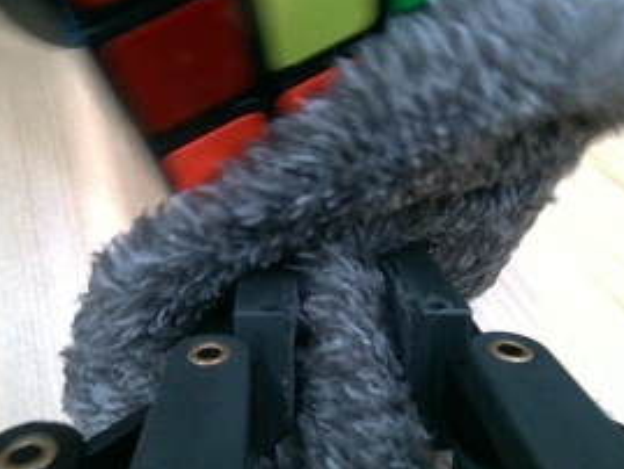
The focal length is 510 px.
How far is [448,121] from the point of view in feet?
0.261

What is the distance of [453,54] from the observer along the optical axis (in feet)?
0.260

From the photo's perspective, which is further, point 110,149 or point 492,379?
point 110,149

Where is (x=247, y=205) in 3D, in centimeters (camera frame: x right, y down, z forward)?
(-1.0, -0.5, 7.9)

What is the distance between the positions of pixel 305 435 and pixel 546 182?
6.4 centimetres

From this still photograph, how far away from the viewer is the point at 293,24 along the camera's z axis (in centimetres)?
7.9

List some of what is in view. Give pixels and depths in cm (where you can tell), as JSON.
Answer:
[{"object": "cube", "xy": [240, 35]}, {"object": "fluffy grey cloth", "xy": [376, 166], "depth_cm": 7.9}]

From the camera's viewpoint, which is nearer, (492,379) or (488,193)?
(492,379)

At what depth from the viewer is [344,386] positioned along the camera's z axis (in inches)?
2.94

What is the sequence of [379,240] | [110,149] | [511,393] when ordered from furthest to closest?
1. [110,149]
2. [379,240]
3. [511,393]

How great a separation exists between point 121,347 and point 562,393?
65mm

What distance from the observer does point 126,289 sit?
0.260ft

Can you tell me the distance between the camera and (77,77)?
0.226 meters

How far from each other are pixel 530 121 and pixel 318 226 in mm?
39

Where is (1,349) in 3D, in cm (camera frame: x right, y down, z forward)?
(-9.9, 3.7, 15.5)

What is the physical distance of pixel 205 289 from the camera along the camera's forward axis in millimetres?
82

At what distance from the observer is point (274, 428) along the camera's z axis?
2.91 inches

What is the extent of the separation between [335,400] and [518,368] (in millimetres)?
26
